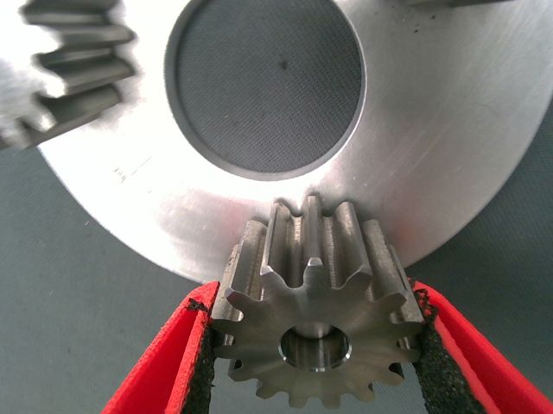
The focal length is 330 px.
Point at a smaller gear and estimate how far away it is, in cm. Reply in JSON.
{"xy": [315, 332], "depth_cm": 8.3}
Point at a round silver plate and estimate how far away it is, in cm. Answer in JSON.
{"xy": [433, 130], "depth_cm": 8.9}
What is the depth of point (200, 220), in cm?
10.7
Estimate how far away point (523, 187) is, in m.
0.10
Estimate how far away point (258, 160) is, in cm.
10.2
